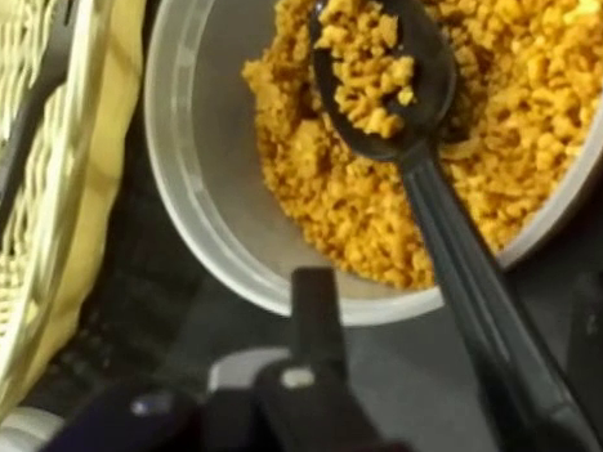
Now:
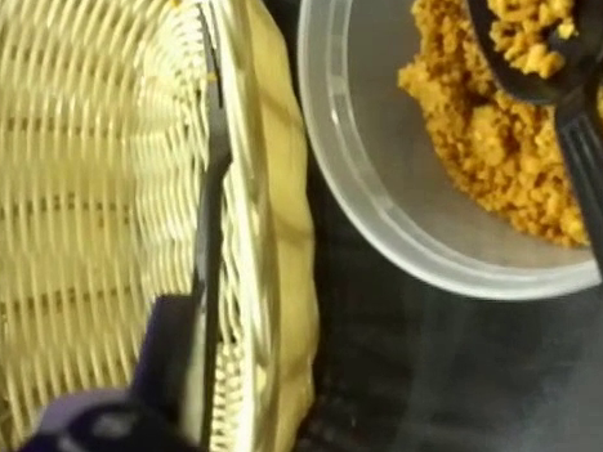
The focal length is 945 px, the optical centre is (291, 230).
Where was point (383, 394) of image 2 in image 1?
[141, 347]
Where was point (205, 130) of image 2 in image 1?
[43, 41]
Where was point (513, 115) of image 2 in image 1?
[334, 139]
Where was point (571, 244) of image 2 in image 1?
[347, 270]
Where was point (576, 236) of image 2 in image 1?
[355, 264]
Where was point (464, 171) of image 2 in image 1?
[276, 173]
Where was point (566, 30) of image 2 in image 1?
[405, 97]
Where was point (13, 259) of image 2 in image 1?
out of view
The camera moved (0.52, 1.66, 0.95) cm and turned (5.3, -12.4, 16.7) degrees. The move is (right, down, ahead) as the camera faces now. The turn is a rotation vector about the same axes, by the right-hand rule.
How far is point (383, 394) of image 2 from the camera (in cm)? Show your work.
Match in image 1: (141, 347)
Lens distortion: small
Without the rotation = (141, 347) rotated by (-5.3, 12.4, -16.7) degrees = (396, 444)
Shift in y = 444 - 394 = 50 px
Pixels from centre = 444 - 230 = 214 px
Depth = (focal length * move down - pixels from centre * move ahead) / shift = (945 * 1.66 - 214 * 0.95) / 50 = (1568.7 - 203.3) / 50 = 1365.4 / 50 = 27.3 cm
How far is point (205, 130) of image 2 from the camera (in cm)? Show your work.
Match in image 1: (43, 41)
Lens distortion: small
Without the rotation = (43, 41) rotated by (-5.3, 12.4, -16.7) degrees = (223, 181)
Shift in y = 181 - 130 = 51 px
Pixels from centre = 181 - 230 = -49 px
Depth = (focal length * move down - pixels from centre * move ahead) / shift = (945 * 1.66 - (-49) * 0.95) / 51 = (1568.7 - (-46.55)) / 51 = 1615.25 / 51 = 31.7 cm
